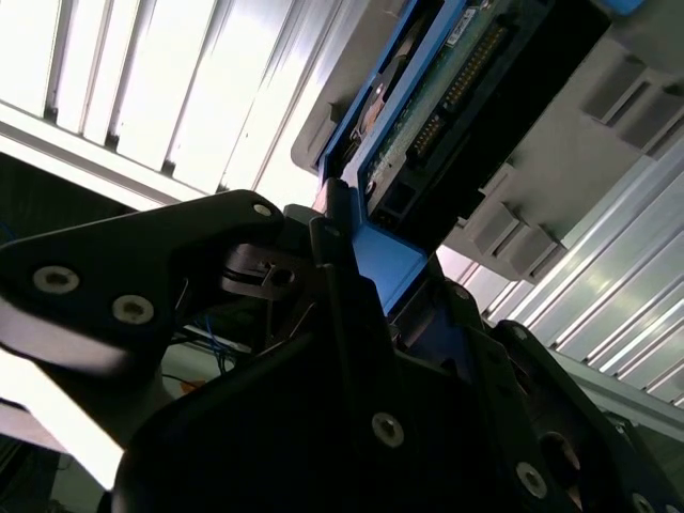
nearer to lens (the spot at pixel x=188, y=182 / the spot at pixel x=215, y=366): The spot at pixel x=188, y=182
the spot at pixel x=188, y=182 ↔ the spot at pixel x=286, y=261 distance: 22 cm
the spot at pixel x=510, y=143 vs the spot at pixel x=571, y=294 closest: The spot at pixel x=510, y=143
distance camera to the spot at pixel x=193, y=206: 10 cm
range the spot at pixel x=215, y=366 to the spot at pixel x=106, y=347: 136 cm
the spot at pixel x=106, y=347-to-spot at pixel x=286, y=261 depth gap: 4 cm
